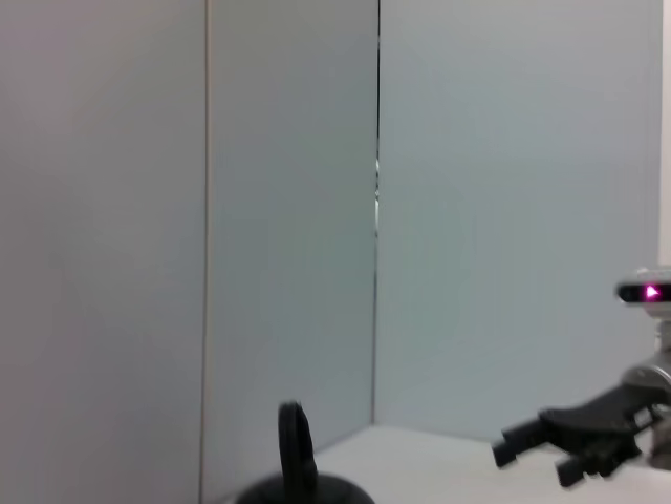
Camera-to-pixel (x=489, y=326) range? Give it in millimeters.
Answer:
921 mm
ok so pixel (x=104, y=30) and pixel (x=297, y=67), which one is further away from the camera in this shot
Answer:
Pixel (x=297, y=67)
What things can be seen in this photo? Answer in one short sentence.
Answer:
There are pale grey panels, a white surface, a rounded black object with an upright part, and a robot gripper with a camera-like device above it.
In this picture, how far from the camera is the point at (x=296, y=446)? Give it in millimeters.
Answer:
480 mm
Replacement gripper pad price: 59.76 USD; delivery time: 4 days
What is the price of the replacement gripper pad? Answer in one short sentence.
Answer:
The replacement gripper pad costs 59.76 USD.
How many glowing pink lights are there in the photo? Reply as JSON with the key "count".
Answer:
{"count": 1}
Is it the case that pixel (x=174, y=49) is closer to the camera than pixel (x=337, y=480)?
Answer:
No
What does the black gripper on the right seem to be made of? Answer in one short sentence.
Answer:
It seems to be made of black plastic or metal.
